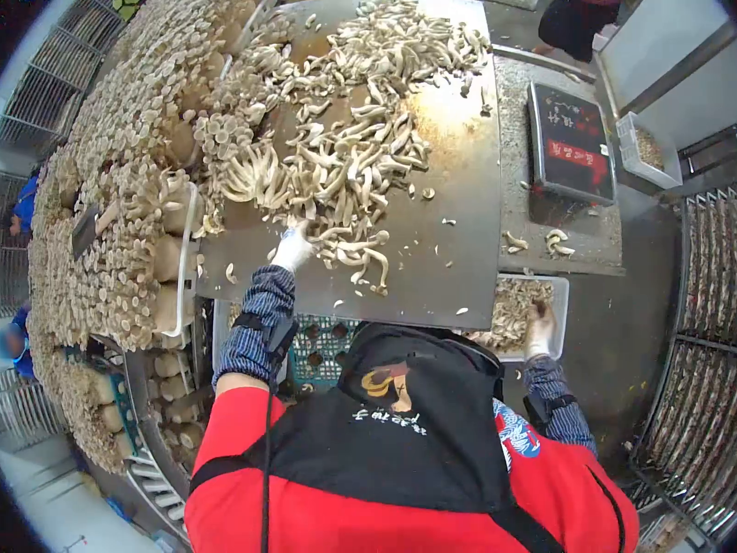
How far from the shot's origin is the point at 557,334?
1.14 metres

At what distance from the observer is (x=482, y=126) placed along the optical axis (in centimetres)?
63.2

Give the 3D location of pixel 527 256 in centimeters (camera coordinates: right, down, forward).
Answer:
(49.9, -6.3, 78.3)

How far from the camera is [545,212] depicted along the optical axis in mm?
757

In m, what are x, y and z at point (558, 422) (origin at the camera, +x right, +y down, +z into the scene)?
(0.329, 0.257, 0.361)

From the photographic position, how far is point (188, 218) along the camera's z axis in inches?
25.65

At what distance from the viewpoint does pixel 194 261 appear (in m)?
0.71

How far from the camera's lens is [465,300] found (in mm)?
641

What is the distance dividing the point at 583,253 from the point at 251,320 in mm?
963

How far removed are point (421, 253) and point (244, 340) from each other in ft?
1.43

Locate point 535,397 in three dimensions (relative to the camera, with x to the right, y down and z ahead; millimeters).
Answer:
(305, 224, 418)

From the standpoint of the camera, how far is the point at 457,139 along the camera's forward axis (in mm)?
643

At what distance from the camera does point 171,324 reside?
2.328ft

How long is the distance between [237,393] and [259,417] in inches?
2.79

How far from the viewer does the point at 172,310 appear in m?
0.71
